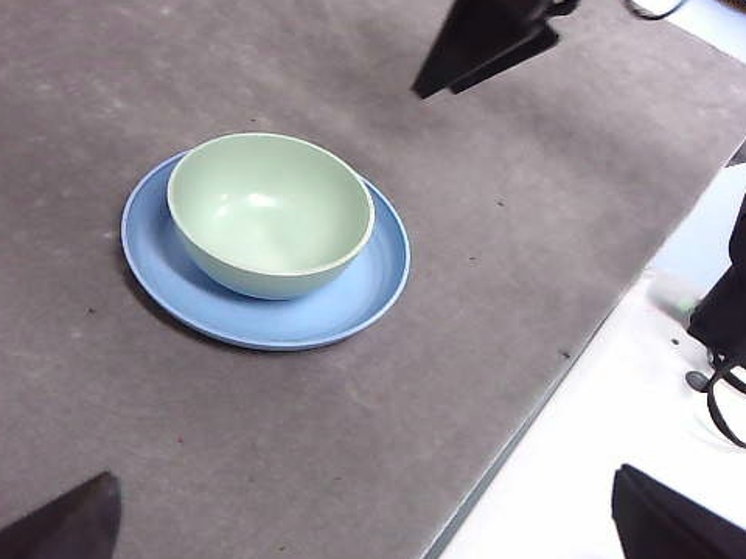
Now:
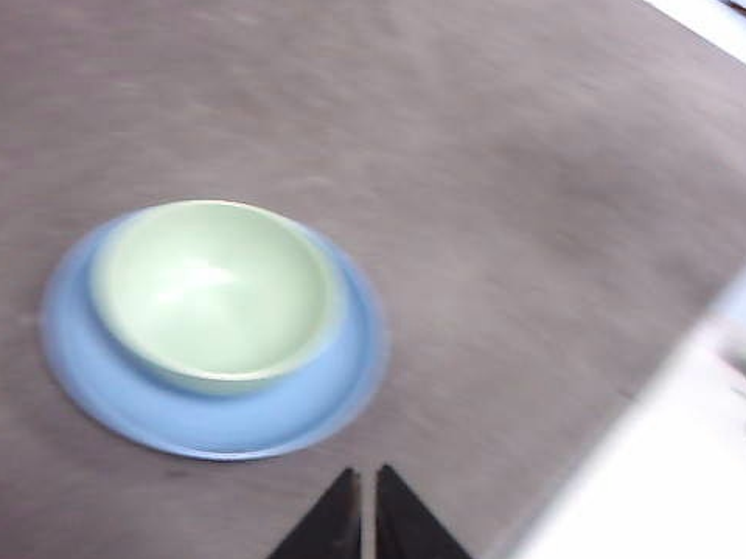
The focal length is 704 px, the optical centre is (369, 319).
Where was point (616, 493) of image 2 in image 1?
[566, 450]
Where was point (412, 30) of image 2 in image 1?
[336, 10]
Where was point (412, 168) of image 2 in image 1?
[345, 148]
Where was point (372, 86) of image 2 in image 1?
[298, 69]
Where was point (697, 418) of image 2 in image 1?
[640, 370]
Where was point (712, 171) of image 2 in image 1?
[642, 129]
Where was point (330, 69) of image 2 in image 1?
[254, 55]
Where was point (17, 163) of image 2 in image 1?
out of view
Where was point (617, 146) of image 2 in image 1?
[548, 112]
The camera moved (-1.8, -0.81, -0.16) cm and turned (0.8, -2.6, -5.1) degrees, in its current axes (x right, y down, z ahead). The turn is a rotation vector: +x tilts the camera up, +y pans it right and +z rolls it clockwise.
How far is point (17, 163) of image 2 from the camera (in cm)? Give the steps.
Match in image 1: out of view, so can't triangulate
Depth ≈ 51.3 cm
